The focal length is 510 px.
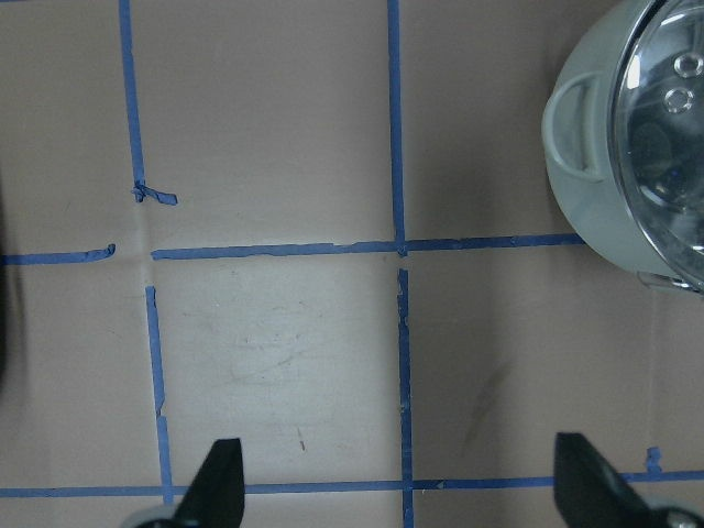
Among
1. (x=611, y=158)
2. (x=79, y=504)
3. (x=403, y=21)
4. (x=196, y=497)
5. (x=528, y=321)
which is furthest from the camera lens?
(x=79, y=504)

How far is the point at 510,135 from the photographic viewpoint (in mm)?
458

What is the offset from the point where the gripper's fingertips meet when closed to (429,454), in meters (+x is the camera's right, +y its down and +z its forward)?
(0.059, 0.130, 0.339)

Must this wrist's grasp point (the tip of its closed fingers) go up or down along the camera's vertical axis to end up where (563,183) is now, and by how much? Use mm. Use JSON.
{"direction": "up", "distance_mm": 121}

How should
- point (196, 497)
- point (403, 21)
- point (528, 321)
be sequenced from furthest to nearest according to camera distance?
point (528, 321), point (403, 21), point (196, 497)

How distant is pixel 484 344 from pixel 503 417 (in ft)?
0.246

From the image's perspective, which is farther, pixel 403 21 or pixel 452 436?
pixel 452 436

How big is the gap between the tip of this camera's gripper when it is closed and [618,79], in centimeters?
28.3

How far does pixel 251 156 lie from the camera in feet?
1.528

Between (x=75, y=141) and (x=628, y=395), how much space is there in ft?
1.877

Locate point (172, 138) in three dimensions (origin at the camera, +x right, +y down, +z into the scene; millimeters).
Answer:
(-169, -114, 465)

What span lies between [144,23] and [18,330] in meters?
0.314

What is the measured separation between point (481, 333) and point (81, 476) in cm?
42.2

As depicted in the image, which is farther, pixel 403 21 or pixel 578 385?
pixel 578 385

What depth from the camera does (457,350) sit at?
1.591 ft

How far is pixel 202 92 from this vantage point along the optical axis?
0.459 metres

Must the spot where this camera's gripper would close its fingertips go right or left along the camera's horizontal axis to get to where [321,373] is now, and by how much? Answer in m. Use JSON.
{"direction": "left", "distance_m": 0.046}

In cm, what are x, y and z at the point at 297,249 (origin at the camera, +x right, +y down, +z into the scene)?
(-5.5, -1.3, 47.6)

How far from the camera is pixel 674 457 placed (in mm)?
494

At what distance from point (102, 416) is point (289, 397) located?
18.7 centimetres

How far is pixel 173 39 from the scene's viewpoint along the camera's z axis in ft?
1.487

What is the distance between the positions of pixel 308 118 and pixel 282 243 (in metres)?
0.117

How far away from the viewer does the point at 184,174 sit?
18.47 inches

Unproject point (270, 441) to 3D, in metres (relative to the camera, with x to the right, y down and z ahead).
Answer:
(-0.085, 0.176, 0.501)

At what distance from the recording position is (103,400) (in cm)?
49.9

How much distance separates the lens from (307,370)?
1.610 feet

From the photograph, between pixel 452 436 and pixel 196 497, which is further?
pixel 452 436
